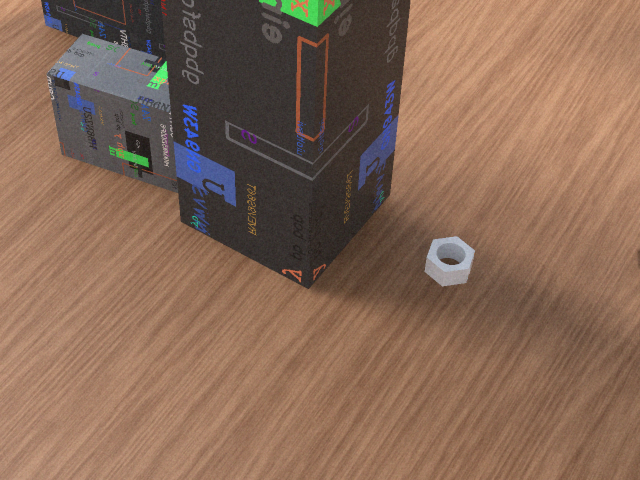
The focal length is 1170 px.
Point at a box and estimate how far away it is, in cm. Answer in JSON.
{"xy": [115, 110], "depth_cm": 52.6}
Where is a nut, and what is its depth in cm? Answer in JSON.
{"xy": [453, 252], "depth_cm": 52.6}
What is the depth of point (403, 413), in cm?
47.4
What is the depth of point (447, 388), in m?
0.483
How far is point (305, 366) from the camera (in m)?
0.488
